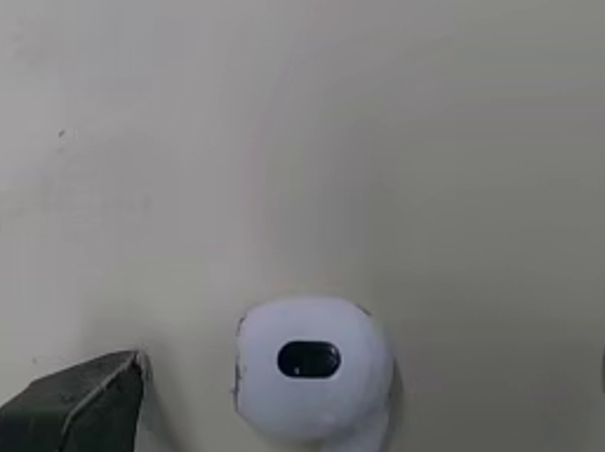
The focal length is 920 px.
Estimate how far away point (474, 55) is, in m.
0.109
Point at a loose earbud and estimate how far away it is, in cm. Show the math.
Location: (314, 370)
Edges: (262, 433), (387, 433)
Apparent size = 387 − 262 = 125 px
True size ≈ 1.5 cm
Depth = focal length × true size / apparent size = 920 × 1.5 / 125 = 11.0 cm
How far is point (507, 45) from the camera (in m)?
0.109
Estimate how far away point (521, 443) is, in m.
0.112
